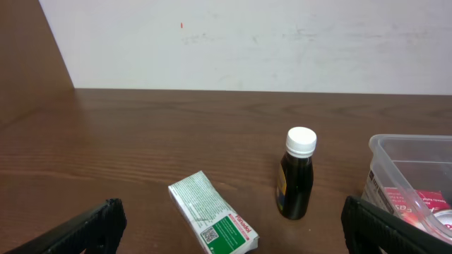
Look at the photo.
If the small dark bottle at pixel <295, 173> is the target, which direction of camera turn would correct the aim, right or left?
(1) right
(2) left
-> (1) right
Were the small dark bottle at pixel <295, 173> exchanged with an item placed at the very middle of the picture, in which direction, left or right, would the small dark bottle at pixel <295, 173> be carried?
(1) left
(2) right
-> (1) left
